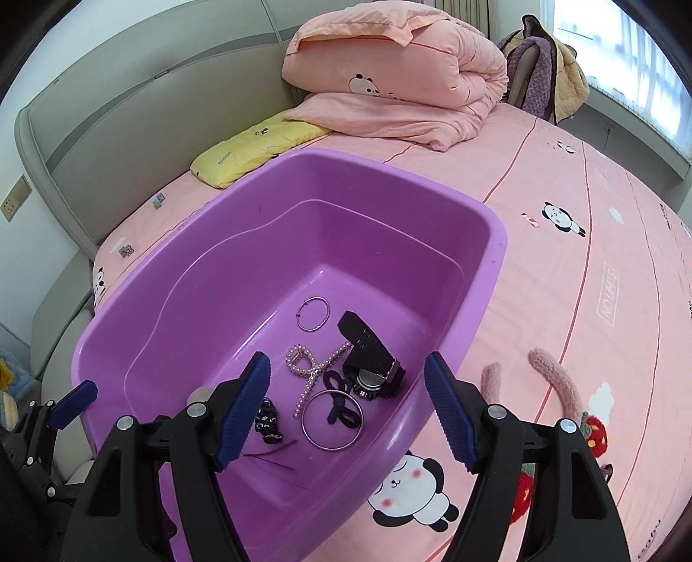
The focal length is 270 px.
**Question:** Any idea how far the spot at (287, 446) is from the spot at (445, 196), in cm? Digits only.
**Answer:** 31.2

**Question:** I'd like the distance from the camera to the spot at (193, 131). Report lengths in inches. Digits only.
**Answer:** 24.5

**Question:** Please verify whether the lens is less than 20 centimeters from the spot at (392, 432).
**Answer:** Yes

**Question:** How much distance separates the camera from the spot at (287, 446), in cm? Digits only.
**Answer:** 26.9

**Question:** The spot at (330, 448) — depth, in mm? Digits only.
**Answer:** 265

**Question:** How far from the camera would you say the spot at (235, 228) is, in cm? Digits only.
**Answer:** 26.4

